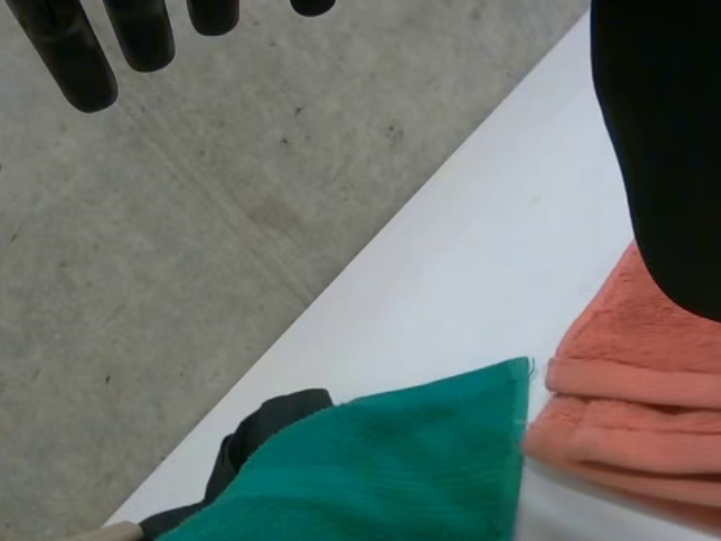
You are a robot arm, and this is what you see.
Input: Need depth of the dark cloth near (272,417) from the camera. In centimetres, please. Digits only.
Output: 39.9
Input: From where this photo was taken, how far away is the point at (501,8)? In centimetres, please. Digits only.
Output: 79.7
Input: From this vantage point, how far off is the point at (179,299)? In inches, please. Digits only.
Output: 24.8
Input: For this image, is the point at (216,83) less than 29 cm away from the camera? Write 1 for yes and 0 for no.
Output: 0
